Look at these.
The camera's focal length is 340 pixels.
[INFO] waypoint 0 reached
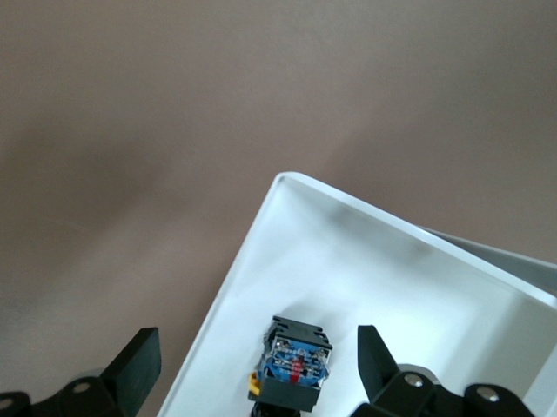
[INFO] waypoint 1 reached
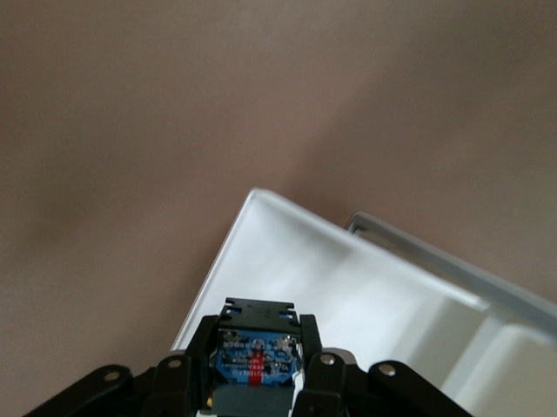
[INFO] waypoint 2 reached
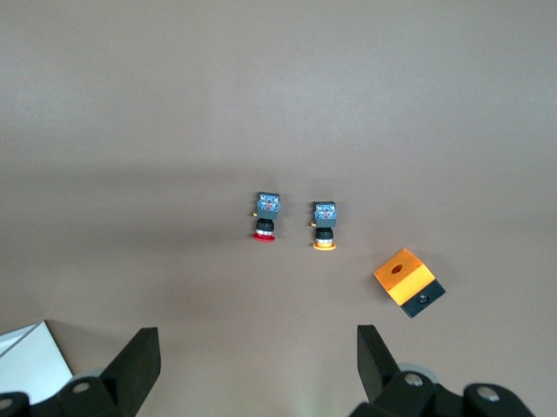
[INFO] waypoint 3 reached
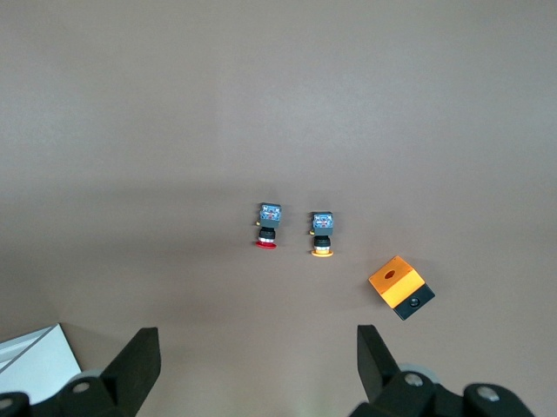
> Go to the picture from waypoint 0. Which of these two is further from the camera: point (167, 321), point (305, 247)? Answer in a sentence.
Point (167, 321) is further.
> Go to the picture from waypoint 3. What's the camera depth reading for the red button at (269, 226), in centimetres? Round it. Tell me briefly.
Depth: 58 cm.
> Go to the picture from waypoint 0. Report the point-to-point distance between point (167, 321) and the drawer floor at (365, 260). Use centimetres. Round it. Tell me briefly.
Straight line: 23 cm.
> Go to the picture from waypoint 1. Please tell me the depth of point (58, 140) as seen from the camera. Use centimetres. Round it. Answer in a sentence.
I'd say 33 cm.
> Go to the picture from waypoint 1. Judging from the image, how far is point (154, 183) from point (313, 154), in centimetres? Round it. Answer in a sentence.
That's roughly 17 cm.
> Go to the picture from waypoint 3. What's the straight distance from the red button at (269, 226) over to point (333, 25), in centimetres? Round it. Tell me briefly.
approx 35 cm
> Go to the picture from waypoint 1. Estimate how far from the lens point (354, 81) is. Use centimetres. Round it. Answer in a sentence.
I'd say 36 cm.
